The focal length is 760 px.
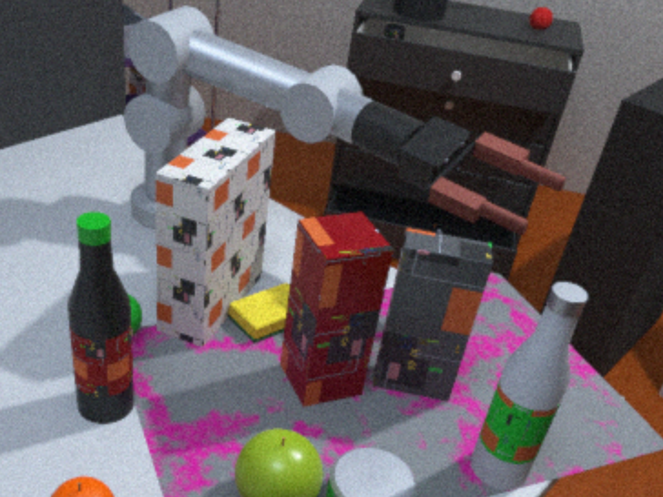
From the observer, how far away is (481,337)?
98.5cm

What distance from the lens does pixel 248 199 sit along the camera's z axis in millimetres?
897

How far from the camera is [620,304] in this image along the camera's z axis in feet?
6.74

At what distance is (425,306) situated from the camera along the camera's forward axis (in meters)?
0.81

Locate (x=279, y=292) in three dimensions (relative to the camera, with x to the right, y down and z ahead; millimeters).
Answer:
(-67, 56, 967)

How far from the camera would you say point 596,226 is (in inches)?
79.72

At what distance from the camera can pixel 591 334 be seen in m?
2.14

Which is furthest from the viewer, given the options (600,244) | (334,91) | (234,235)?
(600,244)

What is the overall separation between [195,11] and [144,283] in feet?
1.17

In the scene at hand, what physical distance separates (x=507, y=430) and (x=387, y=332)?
169 mm

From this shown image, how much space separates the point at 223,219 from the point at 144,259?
0.787ft

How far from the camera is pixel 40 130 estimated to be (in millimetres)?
1284

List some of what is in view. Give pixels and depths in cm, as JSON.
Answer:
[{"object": "box", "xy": [430, 314], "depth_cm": 81.3}]

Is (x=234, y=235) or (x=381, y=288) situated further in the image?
(x=234, y=235)

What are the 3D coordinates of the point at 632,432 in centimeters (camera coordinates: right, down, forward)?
(34.3, 21.0, 87.4)

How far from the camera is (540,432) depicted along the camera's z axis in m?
0.73

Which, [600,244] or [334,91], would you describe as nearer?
[334,91]

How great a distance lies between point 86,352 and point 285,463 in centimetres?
22.3
